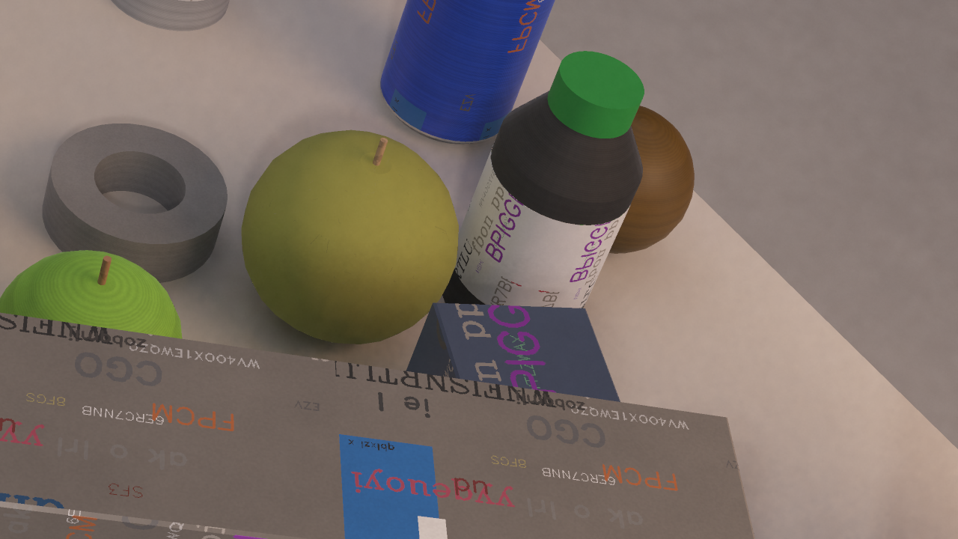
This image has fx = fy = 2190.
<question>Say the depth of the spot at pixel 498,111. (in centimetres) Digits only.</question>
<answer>84.8</answer>
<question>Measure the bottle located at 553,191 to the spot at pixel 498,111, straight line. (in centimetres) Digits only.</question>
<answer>12.2</answer>
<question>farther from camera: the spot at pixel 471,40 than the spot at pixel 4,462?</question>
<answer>yes</answer>
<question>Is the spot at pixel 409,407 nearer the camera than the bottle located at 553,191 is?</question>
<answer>yes</answer>
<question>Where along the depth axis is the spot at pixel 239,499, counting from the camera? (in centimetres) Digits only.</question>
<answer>44.5</answer>
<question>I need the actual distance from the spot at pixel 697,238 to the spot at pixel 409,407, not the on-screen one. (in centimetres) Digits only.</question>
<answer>39.5</answer>
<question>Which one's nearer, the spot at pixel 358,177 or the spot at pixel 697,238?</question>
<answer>spot at pixel 358,177</answer>
